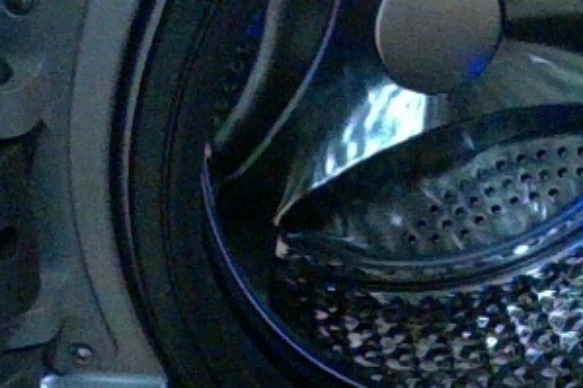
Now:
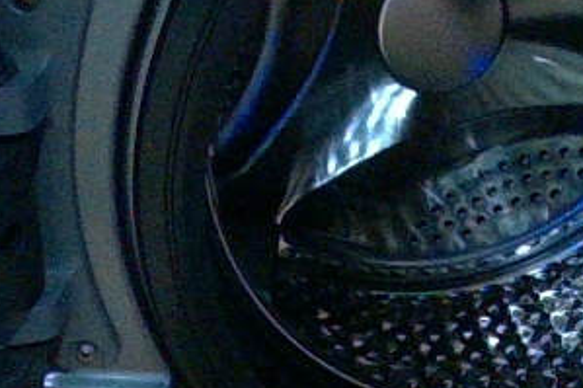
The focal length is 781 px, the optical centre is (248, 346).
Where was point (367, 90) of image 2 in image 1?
[364, 91]
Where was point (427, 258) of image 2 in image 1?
[426, 258]
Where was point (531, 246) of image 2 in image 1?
[529, 246]
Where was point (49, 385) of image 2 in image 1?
[46, 387]
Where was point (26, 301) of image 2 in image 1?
[22, 304]
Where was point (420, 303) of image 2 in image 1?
[418, 303]
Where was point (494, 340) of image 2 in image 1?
[492, 340]
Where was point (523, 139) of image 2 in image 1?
[521, 139]
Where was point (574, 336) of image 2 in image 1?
[572, 336]
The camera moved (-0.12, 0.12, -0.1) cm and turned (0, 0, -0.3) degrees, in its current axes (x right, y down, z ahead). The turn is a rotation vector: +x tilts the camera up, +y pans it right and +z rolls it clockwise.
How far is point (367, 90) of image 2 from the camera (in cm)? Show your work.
Same point in image 1: (364, 91)
Lens distortion: small
Without the rotation = (364, 91) rotated by (0, 0, 0.3) degrees = (365, 92)
Shift in x = 365 - 367 = -2 px, too small to triangulate
Depth by eye ≈ 71.0 cm
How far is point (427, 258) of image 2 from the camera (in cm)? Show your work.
Same point in image 1: (426, 258)
Lens distortion: small
Without the rotation = (426, 258) rotated by (0, 0, 0.3) degrees = (426, 259)
Shift in x = 426 - 427 = -1 px, too small to triangulate
Depth by eye ≈ 71.3 cm
